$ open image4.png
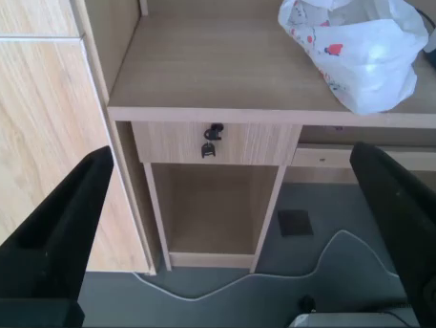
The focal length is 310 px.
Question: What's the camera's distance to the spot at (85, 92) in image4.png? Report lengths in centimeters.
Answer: 46.1 centimetres.

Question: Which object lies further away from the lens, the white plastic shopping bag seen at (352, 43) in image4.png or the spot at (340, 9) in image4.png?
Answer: The spot at (340, 9) in image4.png.

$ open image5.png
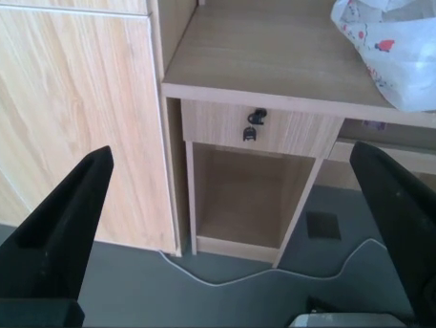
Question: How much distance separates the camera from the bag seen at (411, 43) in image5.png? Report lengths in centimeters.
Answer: 45.9 centimetres.

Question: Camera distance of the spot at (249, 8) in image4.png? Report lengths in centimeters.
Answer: 72.5 centimetres.

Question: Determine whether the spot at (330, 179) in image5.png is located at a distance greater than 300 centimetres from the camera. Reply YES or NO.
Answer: NO.

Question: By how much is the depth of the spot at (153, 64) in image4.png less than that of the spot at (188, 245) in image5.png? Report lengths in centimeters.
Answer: 51.6 centimetres.

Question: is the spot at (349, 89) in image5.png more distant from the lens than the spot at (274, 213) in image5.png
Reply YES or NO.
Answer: NO.

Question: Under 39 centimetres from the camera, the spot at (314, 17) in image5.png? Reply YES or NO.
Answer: NO.

